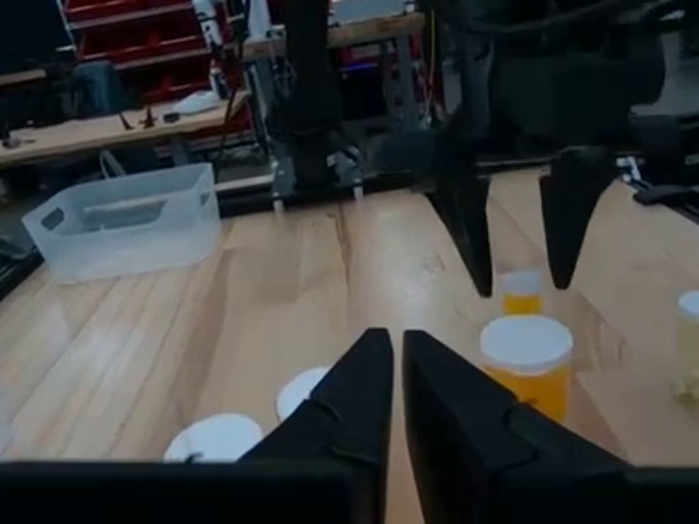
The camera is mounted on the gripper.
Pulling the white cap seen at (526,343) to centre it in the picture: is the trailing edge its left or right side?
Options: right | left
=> right
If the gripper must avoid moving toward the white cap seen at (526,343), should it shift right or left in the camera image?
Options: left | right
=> left
